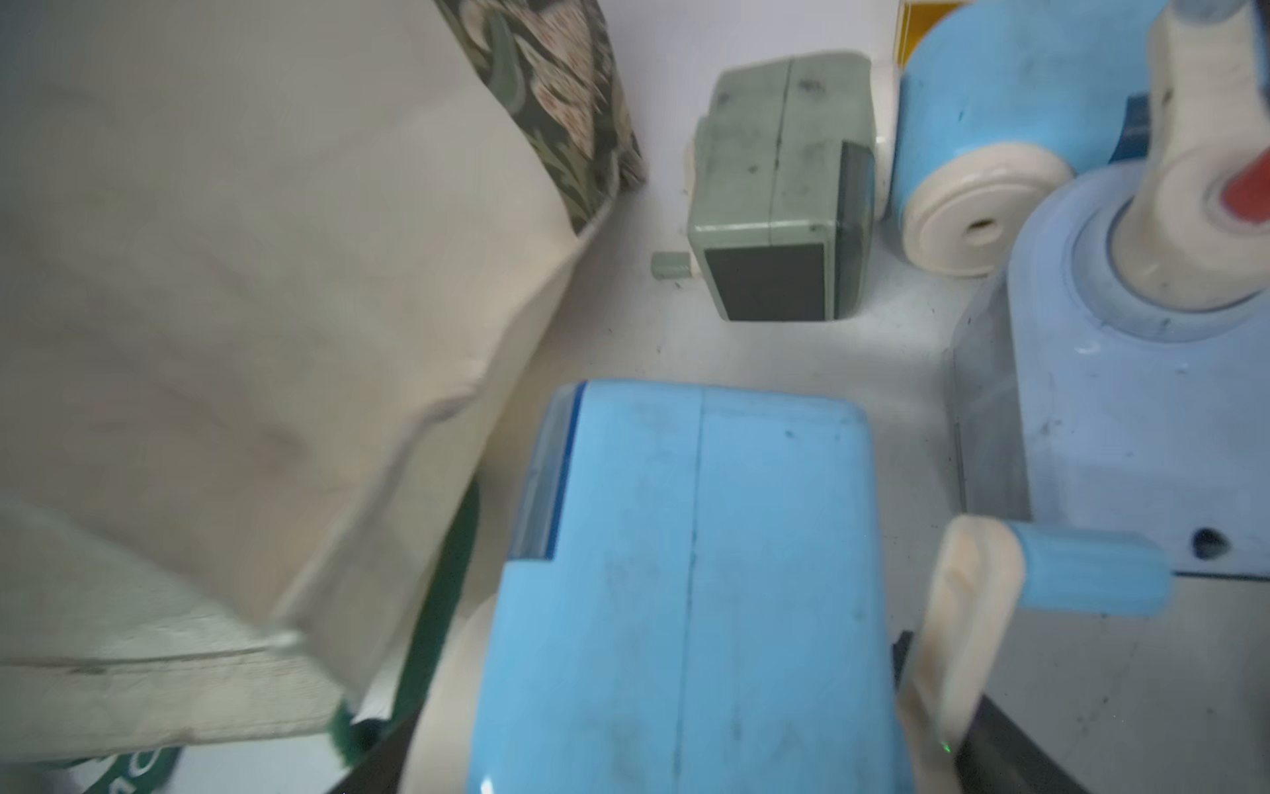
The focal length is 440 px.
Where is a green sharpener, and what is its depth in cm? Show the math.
Location: (776, 192)
Endpoints: (692, 184), (874, 187)
Span in pixels = √((874 - 692)² + (187 - 184)²) = 182 px
Physical span ≈ 5.7 cm
Distance from the camera = focal length × physical span / span in pixels = 440 × 5.7 / 182 = 13.8 cm
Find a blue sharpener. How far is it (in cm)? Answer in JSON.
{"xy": [686, 585], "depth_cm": 6.3}
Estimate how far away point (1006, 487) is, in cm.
11.9
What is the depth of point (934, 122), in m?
0.143
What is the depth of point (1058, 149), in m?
0.127
